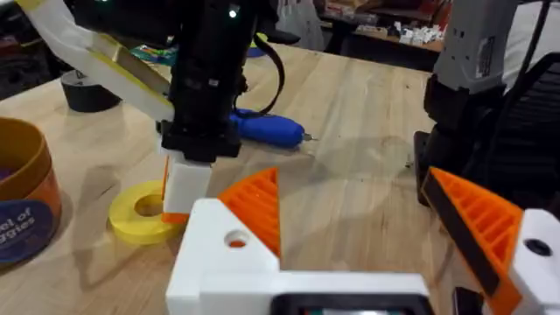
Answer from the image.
Please report the distance between the lens and the point at (x=452, y=93).
[A] 1686 mm [B] 3542 mm [C] 803 mm [D] 382 mm
Answer: [D]
Note to self: check how much farther the point at (x=482, y=14) is from the camera than the point at (x=262, y=212).
[A] 166 mm [B] 346 mm [C] 38 mm [D] 80 mm
Answer: [A]
Who's closer to the camera, the point at (x=129, y=17) or the point at (x=484, y=223)?
[A] the point at (x=484, y=223) [B] the point at (x=129, y=17)
Answer: [A]
